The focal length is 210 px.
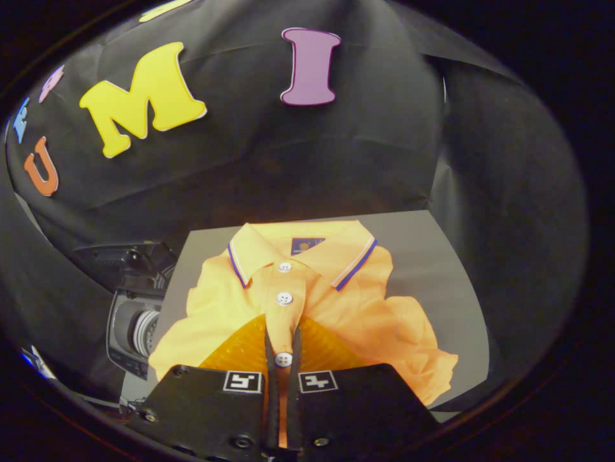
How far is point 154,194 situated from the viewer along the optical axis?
531mm

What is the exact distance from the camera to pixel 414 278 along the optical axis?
20.5cm

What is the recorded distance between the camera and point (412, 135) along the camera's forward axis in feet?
1.434

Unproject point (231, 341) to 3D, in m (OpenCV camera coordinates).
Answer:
(-0.041, 0.071, 0.094)

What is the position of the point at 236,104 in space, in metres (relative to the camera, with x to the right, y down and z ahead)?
(-0.167, -0.367, 0.399)

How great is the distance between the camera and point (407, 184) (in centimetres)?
54.4

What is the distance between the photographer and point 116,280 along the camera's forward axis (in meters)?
0.367

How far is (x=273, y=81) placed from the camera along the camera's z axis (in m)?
0.372

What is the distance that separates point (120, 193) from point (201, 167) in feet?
1.155

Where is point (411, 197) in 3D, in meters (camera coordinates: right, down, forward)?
(0.319, -0.117, 0.564)

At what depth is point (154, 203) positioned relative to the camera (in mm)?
558

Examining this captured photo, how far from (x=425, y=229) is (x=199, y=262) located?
12.64 inches

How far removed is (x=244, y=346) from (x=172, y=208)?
2.227 feet

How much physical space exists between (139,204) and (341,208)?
73.2 centimetres

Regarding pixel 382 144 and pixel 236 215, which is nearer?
pixel 382 144

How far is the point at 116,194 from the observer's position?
47.9 centimetres

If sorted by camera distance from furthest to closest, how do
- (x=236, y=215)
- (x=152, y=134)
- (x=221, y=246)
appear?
1. (x=236, y=215)
2. (x=152, y=134)
3. (x=221, y=246)

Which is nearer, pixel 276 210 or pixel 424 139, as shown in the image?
pixel 424 139

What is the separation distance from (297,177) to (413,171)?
0.350 metres

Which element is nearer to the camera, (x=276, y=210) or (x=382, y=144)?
(x=382, y=144)

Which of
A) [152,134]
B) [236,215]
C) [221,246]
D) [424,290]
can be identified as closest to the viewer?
[424,290]

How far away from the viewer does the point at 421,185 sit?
0.519m

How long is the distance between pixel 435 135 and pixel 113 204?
3.529ft
